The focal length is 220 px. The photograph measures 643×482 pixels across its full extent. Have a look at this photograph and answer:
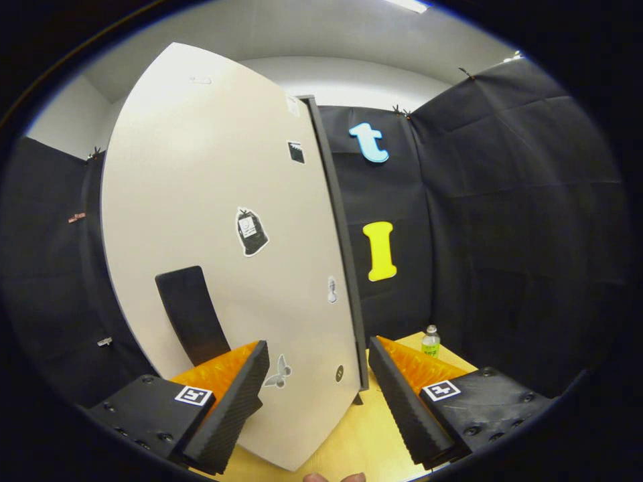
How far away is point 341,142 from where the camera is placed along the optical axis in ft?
3.07

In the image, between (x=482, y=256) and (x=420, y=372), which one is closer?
(x=420, y=372)

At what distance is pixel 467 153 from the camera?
75.1cm

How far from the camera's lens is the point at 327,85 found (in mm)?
975

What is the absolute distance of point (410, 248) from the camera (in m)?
1.05

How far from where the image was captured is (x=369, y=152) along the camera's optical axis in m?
0.96

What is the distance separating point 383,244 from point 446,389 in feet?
3.23

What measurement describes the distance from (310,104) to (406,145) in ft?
2.80

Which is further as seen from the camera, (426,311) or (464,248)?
(426,311)

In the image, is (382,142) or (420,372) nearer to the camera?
(420,372)

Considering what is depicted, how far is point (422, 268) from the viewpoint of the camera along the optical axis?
1.07 metres

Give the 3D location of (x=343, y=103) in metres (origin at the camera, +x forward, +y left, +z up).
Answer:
(0.990, -0.128, 0.881)

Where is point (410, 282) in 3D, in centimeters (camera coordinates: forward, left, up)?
(106.1, -46.4, -24.6)

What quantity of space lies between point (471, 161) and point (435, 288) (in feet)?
2.59

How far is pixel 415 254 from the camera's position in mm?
1060

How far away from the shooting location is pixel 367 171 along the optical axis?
97.4cm

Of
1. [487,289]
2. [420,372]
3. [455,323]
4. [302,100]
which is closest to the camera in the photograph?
[420,372]

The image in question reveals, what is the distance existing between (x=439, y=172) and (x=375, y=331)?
99.8 cm

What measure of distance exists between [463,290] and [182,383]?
1.16 m

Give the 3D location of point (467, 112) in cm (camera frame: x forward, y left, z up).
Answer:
(64.1, -64.9, 67.0)

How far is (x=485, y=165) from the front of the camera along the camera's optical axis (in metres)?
0.68

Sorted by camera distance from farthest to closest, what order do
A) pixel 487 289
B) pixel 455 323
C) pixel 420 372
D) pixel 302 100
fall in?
pixel 455 323, pixel 487 289, pixel 302 100, pixel 420 372

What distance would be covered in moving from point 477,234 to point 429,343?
1.928 ft
